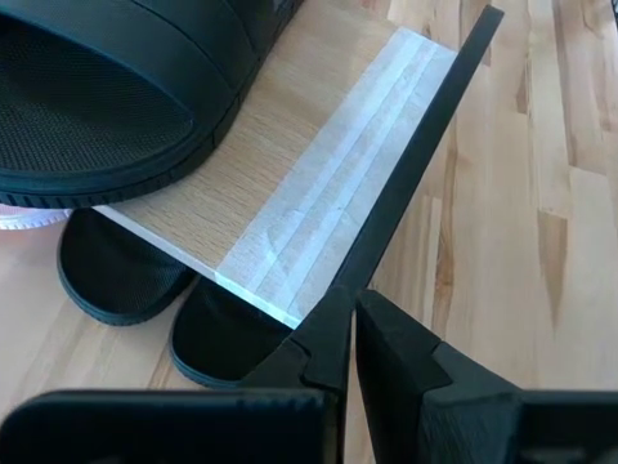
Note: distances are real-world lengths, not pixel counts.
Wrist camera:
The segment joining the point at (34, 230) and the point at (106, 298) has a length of 9 cm.
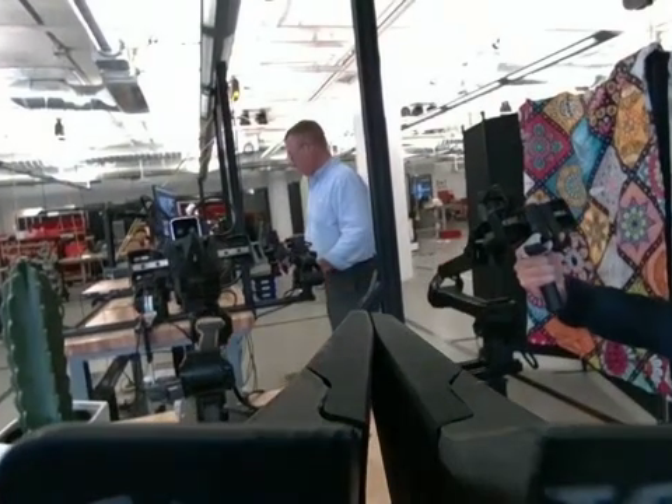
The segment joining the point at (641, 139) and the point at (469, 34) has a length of 251 cm.
